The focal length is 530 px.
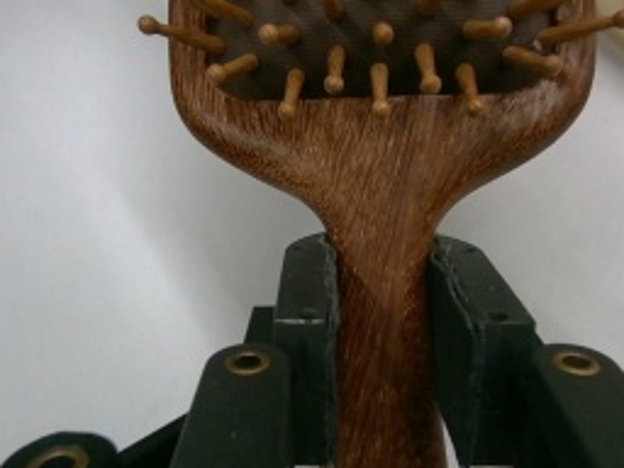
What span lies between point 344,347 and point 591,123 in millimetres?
153

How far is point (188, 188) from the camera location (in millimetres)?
173

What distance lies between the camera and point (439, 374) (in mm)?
84

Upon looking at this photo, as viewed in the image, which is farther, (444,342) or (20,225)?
(20,225)

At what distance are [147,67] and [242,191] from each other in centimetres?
6.7

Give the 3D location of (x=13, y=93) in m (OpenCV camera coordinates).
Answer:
(-0.105, -0.049, 0.191)

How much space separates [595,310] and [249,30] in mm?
128

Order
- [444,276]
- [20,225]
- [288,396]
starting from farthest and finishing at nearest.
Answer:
[20,225] > [444,276] > [288,396]

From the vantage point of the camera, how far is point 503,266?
0.526 feet

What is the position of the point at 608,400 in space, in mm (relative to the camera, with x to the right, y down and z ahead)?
(34, 19, 58)

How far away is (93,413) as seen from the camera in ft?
0.452

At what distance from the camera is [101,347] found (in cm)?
14.6

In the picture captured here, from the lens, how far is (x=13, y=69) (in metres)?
0.197

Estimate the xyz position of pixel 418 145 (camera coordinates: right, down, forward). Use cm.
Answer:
(1.8, -1.5, 8.9)

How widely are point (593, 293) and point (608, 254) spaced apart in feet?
0.052

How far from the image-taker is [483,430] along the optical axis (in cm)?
7.1

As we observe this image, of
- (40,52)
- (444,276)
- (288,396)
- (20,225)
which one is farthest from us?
(40,52)

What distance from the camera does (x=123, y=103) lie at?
0.623 ft

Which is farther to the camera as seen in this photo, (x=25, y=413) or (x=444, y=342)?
(x=25, y=413)

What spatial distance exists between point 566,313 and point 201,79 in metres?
0.123

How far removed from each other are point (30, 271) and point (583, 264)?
0.546 ft

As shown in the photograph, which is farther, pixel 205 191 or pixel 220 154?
pixel 205 191

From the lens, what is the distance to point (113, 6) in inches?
8.48
